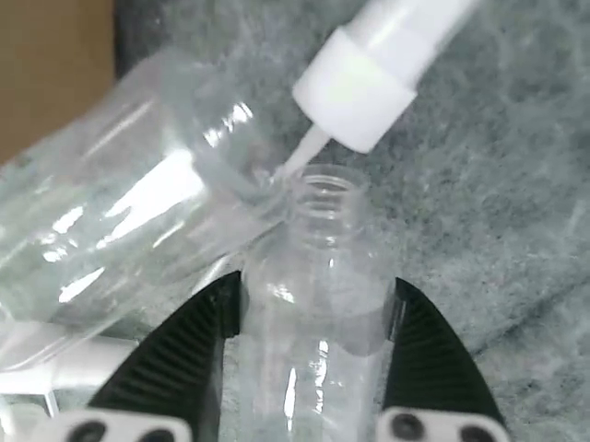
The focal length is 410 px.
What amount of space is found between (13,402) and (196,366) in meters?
0.11

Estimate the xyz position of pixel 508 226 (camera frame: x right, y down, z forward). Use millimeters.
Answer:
(61, 2, 124)

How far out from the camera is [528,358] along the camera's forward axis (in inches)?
5.94

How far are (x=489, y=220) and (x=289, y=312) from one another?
65mm

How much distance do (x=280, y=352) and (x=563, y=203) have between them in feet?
0.30

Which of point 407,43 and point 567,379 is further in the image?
point 567,379

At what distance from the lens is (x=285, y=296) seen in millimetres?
119

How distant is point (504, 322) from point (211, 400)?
0.10 m

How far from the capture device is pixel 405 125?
11.1cm

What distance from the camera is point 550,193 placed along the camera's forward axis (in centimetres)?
11.9

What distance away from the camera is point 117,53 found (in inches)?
4.08

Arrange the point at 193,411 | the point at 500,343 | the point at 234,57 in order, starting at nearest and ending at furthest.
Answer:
the point at 193,411 < the point at 234,57 < the point at 500,343

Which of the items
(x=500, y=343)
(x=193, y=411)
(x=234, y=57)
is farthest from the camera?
(x=500, y=343)

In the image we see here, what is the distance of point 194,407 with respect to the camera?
82mm

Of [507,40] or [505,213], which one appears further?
[505,213]

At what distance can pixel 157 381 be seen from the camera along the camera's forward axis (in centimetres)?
8.7

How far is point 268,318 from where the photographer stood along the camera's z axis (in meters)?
0.12

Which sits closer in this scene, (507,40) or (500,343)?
(507,40)

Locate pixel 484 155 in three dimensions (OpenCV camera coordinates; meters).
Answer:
(0.049, -0.018, 0.114)

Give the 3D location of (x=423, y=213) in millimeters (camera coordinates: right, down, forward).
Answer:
(36, -3, 124)

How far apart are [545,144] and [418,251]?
1.80 inches

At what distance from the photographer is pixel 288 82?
0.11 meters
